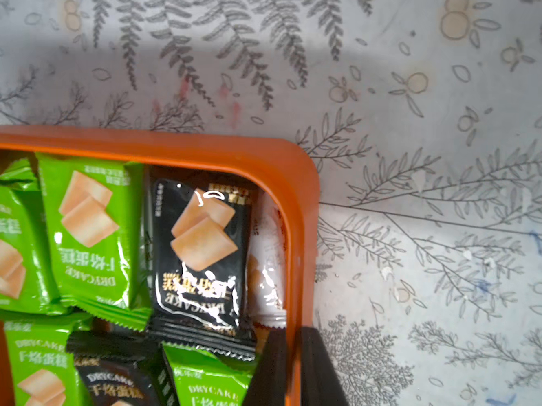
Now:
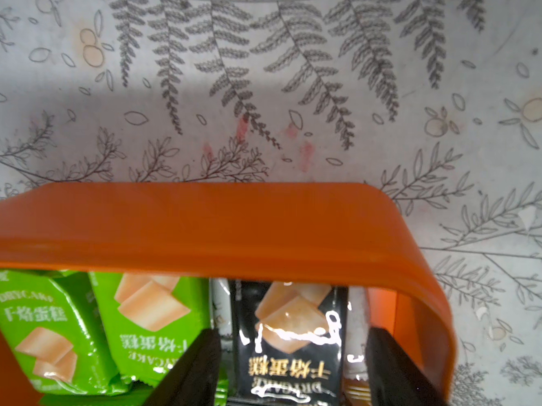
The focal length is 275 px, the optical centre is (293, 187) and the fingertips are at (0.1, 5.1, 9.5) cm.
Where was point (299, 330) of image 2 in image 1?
[207, 249]
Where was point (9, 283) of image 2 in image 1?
out of view
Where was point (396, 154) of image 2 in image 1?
[307, 116]
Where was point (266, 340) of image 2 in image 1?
[178, 256]
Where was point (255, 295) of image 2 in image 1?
[173, 214]
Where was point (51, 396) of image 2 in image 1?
[0, 310]
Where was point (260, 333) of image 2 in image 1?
[173, 249]
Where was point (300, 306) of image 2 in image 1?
[208, 227]
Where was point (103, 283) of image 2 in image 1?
[51, 195]
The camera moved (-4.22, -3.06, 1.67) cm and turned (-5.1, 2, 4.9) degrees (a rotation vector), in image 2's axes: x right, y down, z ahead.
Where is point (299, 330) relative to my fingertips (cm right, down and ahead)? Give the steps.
Same point in image 1: (207, 249)
Lens distortion: small
With the camera's turn undone = (207, 249) rotated by (5.1, -2, -4.9) degrees = (202, 232)
Shift in y = 232 − 330 = -98 px
Pixels from centre = 232 − 187 = 45 px
Depth = (focal length × move down − pixels from centre × move ahead) / shift = (275 × (-3.06) − 45 × 1.67) / (-98) = (-841.5 − 75.15) / (-98) = -916.65 / (-98) = 9.4 cm
Right of the camera ≈ 0.2 cm
Down from the camera ≈ 4.6 cm
From the fingertips = (right, down, depth) − fingertips = (0.2, 4.6, 9.4) − (0.1, 5.1, 9.5) = (0.1, -0.5, -0.1) cm
Between the fingers? yes
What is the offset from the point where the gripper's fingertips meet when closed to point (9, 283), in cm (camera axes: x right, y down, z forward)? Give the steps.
Same point in image 1: out of view, so can't triangulate
Depth ≈ 10.9 cm
Right of the camera ≈ -11.3 cm
Down from the camera ≈ 3.6 cm
From the fingertips = (right, down, depth) − fingertips = (-11.3, 3.6, 10.9) − (0.1, 5.1, 9.5) = (-11.4, -1.5, 1.4) cm
Between the fingers? no
